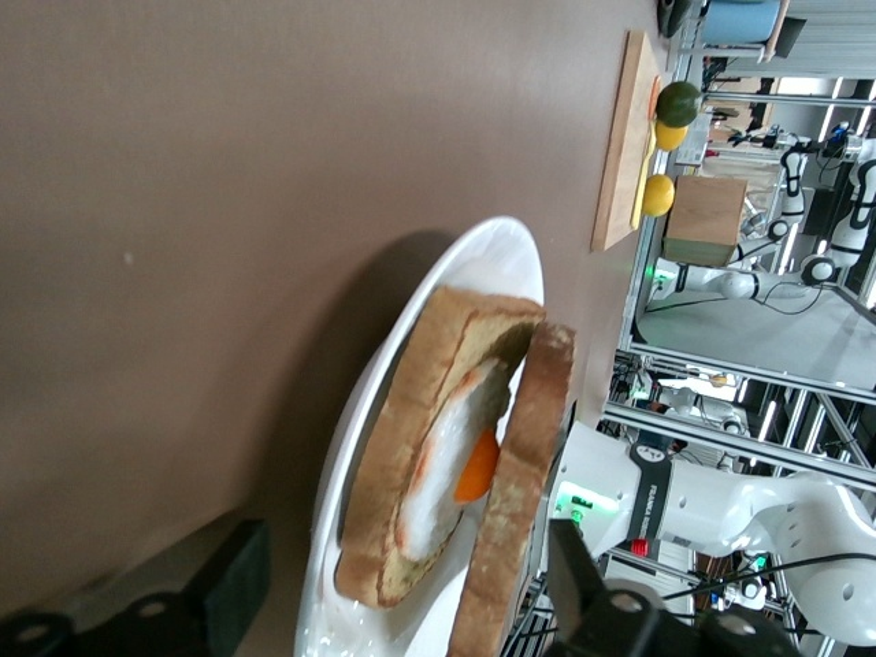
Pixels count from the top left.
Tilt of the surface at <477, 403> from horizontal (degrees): 4°
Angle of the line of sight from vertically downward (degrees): 67°
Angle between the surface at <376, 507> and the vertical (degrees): 26°
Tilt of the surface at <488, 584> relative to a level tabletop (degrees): 79°
